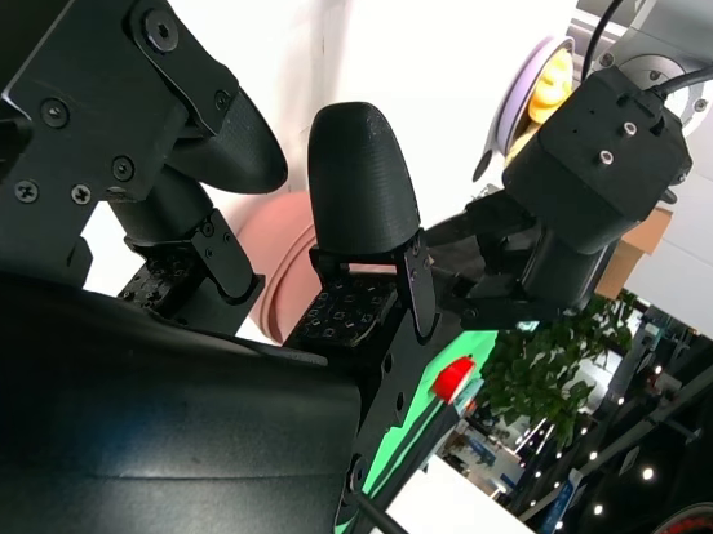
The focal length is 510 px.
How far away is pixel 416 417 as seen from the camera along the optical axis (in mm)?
1068

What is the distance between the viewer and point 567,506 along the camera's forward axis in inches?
195.66

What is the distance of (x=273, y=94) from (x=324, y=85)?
54 mm

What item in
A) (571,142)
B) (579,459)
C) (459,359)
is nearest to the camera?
(571,142)

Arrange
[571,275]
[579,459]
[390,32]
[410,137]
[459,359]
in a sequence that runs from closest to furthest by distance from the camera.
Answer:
[571,275]
[390,32]
[410,137]
[459,359]
[579,459]

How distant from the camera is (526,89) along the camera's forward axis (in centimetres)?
66.2

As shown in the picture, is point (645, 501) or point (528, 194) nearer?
point (528, 194)

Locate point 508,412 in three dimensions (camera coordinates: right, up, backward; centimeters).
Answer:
(119.3, -114.2, -397.5)

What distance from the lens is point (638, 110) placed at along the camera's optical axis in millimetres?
213

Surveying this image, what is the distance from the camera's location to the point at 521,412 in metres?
3.898

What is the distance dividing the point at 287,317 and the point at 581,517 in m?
5.612

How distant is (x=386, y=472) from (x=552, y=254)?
3.298 feet

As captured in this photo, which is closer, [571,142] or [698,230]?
[571,142]

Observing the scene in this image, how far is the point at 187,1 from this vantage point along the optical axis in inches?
9.42

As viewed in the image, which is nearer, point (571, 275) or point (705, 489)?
point (571, 275)

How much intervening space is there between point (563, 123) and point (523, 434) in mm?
4963

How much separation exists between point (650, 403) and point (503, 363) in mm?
2076

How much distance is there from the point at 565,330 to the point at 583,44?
262.6cm

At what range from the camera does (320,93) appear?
1.203 feet

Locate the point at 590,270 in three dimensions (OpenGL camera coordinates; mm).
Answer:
(130, -2, -278)

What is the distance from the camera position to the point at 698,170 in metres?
1.848

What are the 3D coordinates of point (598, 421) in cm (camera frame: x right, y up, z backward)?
(240.7, -153.5, -497.5)

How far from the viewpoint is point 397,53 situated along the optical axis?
1.375ft
